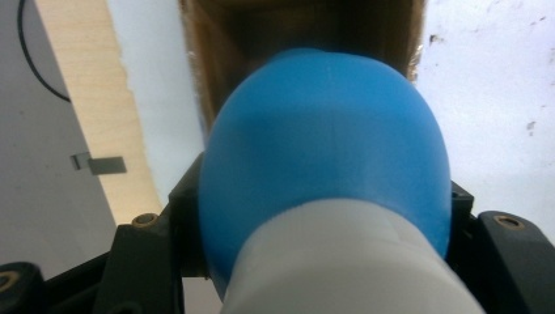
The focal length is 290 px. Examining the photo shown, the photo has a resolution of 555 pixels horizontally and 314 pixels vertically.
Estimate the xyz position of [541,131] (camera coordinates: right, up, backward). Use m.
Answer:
(0.276, 0.027, -0.295)

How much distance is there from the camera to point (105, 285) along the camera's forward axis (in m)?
0.060

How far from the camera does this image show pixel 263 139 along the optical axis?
0.077 m

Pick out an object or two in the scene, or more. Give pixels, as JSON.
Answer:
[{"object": "box", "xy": [216, 39]}]

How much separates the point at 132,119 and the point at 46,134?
987mm

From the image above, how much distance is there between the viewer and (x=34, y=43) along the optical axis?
3.073 feet

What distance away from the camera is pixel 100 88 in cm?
30.0

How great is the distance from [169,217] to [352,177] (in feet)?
0.180

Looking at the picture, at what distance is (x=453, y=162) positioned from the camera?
31.1 centimetres

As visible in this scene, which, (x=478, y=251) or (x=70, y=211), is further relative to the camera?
(x=70, y=211)

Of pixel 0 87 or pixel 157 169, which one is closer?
pixel 157 169

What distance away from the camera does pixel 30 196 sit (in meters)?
1.104

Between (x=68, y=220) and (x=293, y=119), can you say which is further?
(x=68, y=220)

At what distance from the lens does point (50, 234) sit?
114.6 cm

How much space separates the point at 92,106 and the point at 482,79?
408mm

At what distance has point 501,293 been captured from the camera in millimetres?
64

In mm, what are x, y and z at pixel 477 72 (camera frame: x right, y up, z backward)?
(196, 83, -277)
